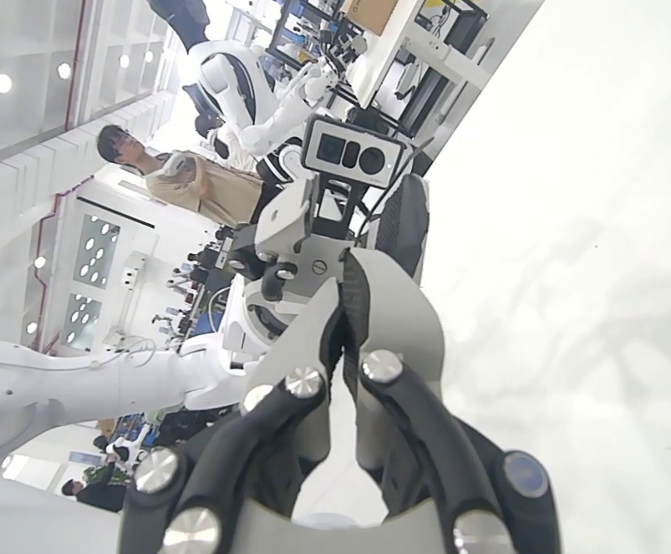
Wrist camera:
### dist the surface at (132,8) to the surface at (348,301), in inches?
About 240.0 inches.

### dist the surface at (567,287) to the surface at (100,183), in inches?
About 220.0 inches.

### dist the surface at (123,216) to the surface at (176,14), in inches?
About 157.0 inches.

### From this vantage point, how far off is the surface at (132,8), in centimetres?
About 469.9 centimetres.

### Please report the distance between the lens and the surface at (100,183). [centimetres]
About 483.4 centimetres.

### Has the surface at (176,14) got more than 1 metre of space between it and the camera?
Yes.

